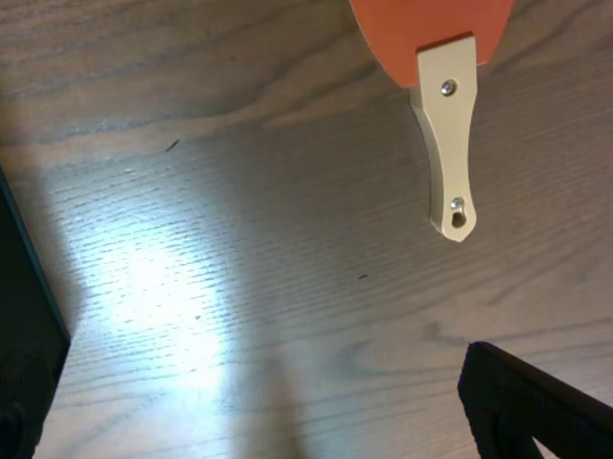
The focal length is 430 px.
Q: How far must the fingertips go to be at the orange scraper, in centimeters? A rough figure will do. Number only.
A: 22
